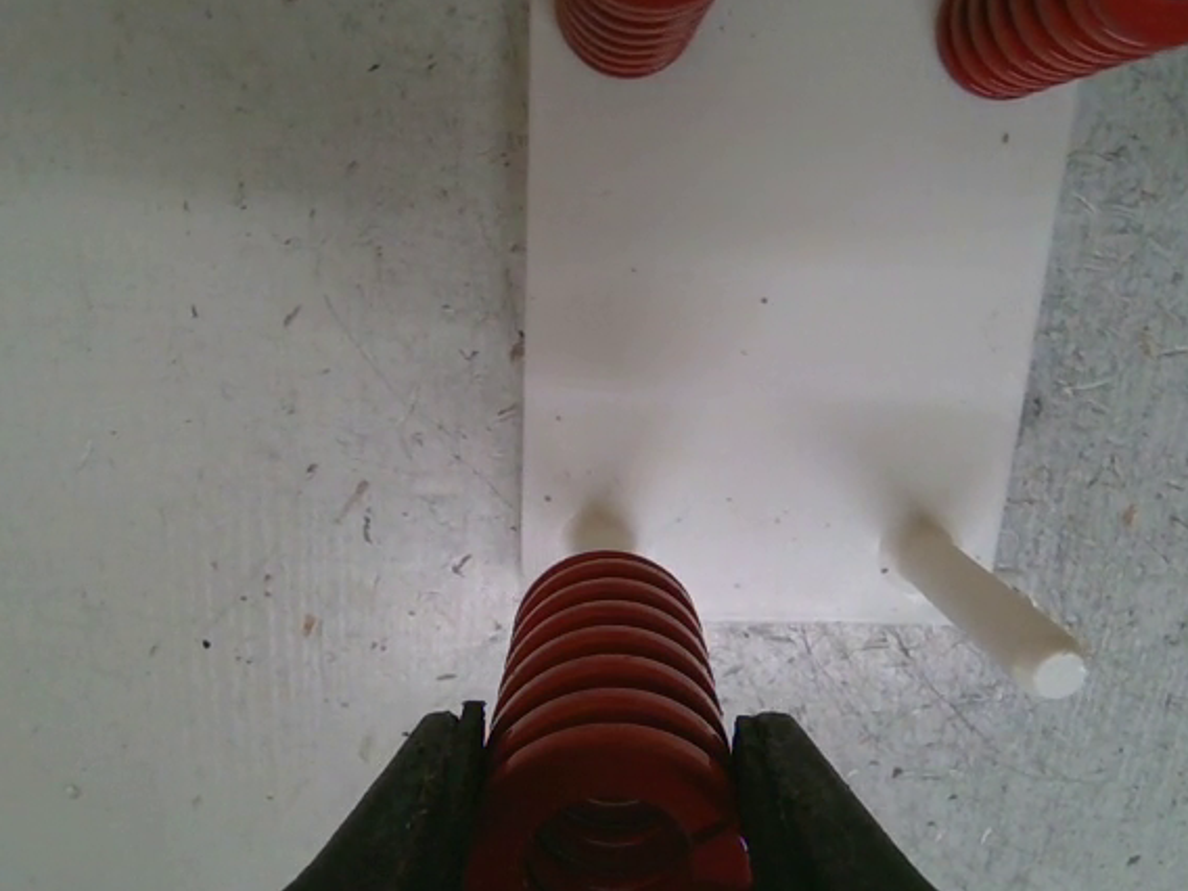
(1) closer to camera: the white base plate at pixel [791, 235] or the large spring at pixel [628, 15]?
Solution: The large spring
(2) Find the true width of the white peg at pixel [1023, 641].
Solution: 13 millimeters
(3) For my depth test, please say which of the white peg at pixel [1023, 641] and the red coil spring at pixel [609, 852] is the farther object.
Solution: The white peg
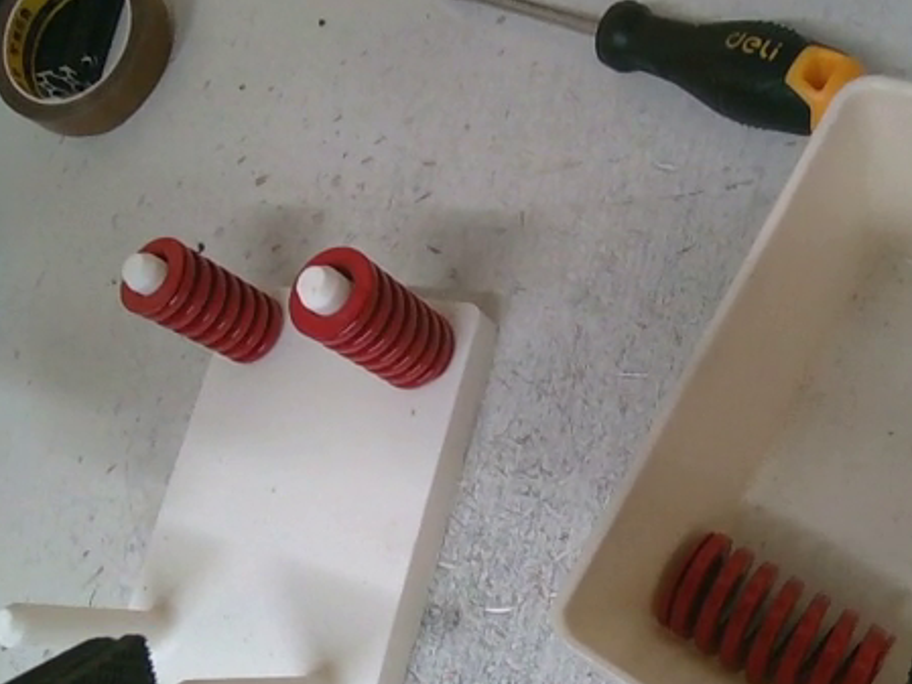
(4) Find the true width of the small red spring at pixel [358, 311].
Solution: 27 millimeters
